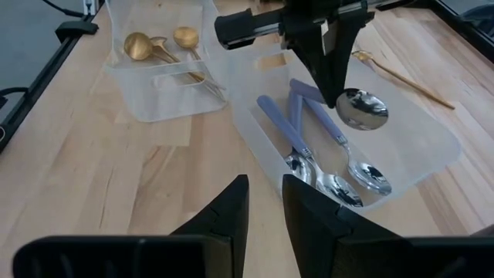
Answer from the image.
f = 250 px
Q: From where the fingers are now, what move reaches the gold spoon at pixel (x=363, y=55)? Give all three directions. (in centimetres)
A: right: 20.0 centimetres / up: 4.2 centimetres / forward: 38.0 centimetres
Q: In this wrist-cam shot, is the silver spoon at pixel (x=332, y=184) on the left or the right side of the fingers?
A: right
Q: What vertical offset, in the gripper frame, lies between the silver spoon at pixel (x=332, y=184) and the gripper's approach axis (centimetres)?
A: down: 7.5 centimetres
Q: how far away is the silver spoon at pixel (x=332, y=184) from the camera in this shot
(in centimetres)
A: about 25.4 centimetres
